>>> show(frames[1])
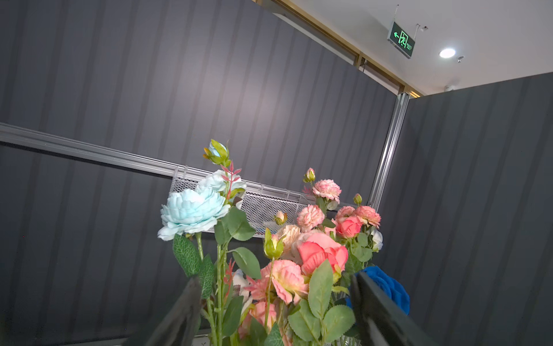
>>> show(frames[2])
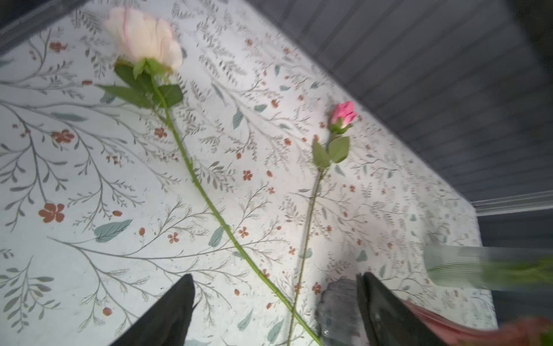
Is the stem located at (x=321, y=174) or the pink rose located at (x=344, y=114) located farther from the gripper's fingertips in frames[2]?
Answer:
the pink rose
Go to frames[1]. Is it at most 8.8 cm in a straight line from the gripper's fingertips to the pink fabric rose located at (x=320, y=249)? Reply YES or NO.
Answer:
NO
